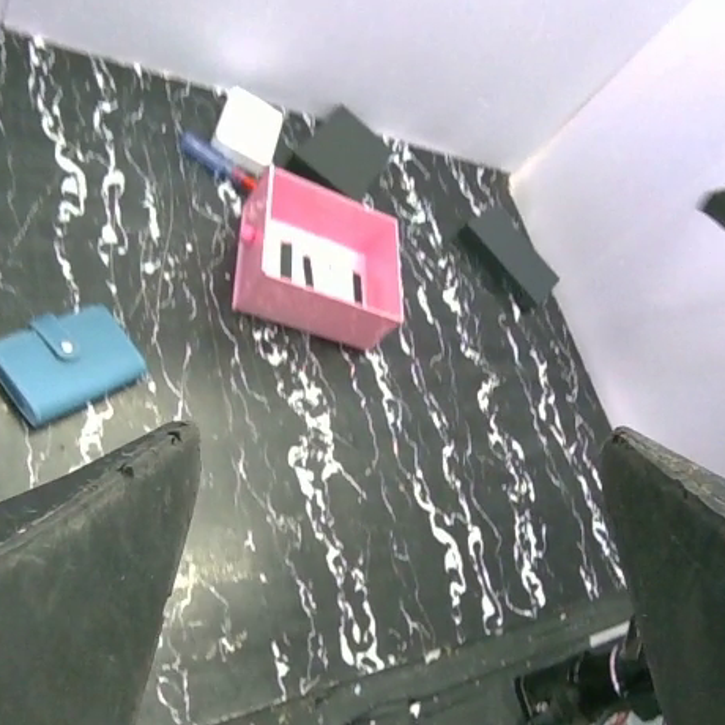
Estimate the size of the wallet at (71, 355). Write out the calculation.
Physical size ≈ 10.8 cm
Opposite edges: (4, 391), (123, 329)
Size in pixels = √((123 - 4)² + (391 - 329)²) = 134 px
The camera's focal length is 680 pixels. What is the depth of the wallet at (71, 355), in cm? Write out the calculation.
Depth = focal length · physical size / size in pixels = 680 · 10.8 / 134 = 54.8 cm
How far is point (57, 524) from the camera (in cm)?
9.1
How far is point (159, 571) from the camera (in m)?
0.128
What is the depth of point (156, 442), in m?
0.131
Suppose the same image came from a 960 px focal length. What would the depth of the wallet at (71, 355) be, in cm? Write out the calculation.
Depth = focal length · physical size / size in pixels = 960 · 10.8 / 134 = 77.4 cm
